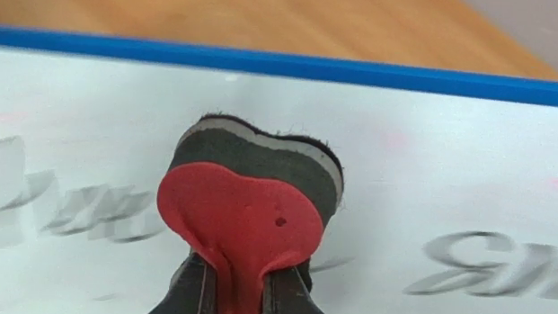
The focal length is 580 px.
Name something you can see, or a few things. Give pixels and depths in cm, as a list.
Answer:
- red eraser (246, 205): 12.3 cm

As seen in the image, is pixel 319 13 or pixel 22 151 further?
pixel 319 13

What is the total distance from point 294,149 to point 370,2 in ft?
1.127

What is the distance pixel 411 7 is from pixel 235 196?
0.364 m

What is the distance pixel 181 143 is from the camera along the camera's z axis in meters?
0.129

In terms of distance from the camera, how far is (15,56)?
6.83 inches

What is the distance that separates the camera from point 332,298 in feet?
0.685

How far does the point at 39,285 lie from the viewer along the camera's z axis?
0.222m

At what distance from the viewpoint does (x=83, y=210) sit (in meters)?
0.203

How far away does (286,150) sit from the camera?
12.7 centimetres

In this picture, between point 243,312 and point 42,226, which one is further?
point 42,226

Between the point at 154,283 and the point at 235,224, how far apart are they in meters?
0.106

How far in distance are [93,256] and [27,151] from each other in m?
0.048

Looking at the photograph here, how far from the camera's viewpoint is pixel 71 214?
0.669ft

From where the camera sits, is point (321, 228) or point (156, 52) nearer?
point (321, 228)

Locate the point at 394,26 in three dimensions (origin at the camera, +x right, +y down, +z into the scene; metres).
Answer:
(0.083, -0.094, 0.439)

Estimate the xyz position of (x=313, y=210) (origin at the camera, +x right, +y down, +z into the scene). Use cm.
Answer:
(0.7, 1.1, 12.1)

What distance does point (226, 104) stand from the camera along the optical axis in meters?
0.177
